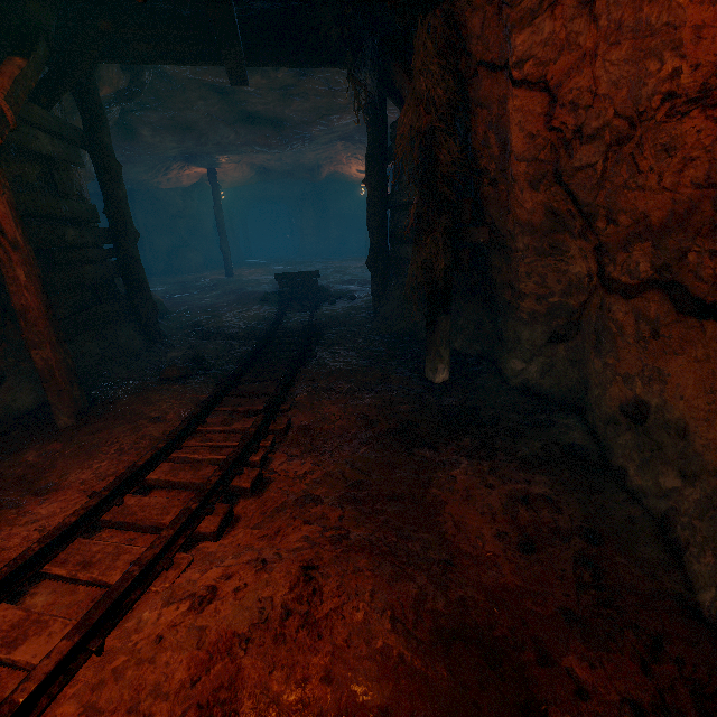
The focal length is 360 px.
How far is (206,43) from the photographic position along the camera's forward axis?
4.86m

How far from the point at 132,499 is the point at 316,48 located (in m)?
6.09

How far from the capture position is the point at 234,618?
1.67 metres

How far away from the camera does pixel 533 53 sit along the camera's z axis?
8.43ft

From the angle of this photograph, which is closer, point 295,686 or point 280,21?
point 295,686

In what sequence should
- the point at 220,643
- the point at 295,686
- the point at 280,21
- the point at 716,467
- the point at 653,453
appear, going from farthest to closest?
the point at 280,21, the point at 653,453, the point at 716,467, the point at 220,643, the point at 295,686

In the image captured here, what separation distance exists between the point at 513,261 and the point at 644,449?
203 cm

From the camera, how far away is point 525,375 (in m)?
4.00

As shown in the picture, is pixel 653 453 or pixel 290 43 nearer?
pixel 653 453

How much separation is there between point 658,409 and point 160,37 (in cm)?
670

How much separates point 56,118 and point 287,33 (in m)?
3.11

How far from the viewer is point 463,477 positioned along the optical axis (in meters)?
2.78

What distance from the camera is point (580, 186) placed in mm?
2734

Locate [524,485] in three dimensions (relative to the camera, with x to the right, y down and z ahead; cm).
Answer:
(123, 94, 265)

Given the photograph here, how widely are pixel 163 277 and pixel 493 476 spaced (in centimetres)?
2012

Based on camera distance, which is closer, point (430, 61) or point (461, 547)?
point (461, 547)

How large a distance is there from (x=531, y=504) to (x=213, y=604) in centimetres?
204

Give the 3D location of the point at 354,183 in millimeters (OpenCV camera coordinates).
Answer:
(-244, -10897, 22281)

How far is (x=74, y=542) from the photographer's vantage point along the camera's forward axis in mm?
2230

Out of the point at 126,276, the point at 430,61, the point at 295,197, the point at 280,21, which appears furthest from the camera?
the point at 295,197

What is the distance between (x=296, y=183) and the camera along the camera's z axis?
2555cm

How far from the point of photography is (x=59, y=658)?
5.00 feet

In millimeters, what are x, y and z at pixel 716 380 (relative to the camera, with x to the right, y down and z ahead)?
(1959, 120, 1962)
